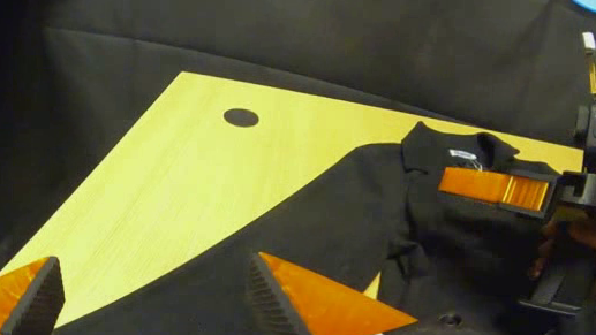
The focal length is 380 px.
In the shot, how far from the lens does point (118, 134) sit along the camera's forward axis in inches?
33.62

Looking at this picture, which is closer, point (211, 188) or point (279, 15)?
point (211, 188)

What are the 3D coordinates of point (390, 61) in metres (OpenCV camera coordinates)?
(0.206, -0.235, 0.727)

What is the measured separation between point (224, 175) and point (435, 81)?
557 mm

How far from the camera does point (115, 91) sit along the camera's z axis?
2.568 ft

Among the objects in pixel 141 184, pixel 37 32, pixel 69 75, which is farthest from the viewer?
pixel 69 75

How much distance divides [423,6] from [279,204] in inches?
22.08

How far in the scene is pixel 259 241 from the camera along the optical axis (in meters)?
0.316

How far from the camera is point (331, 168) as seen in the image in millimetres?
426

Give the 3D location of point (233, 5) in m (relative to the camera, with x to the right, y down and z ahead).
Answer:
(-0.117, -0.381, 0.682)

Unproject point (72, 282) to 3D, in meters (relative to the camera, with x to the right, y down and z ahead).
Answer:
(-0.158, 0.108, 0.227)

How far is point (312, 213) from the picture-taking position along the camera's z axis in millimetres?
357

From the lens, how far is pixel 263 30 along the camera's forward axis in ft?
2.338

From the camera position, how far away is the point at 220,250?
297 millimetres

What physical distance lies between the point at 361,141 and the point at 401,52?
1.040 feet

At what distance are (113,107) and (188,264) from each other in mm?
696

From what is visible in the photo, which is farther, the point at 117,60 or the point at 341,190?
the point at 117,60

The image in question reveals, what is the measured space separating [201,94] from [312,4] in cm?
34.3

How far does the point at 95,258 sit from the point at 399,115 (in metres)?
0.547

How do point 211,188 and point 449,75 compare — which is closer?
point 211,188

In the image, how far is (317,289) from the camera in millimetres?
124

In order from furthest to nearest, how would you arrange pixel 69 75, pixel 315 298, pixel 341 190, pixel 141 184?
pixel 69 75 → pixel 341 190 → pixel 141 184 → pixel 315 298

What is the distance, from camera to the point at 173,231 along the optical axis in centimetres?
30.1
